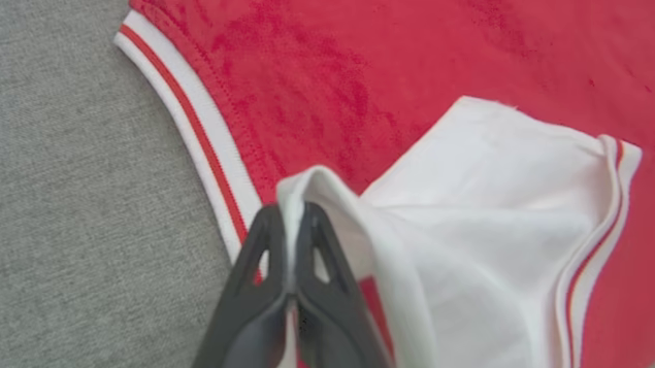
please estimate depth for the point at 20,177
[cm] Around 15.4 centimeters.
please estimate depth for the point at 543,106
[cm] Around 20.7 centimeters.
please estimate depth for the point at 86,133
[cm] Around 16.5 centimeters.
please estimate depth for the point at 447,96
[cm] Around 19.8 centimeters.
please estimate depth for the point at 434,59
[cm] Around 20.5 centimeters.
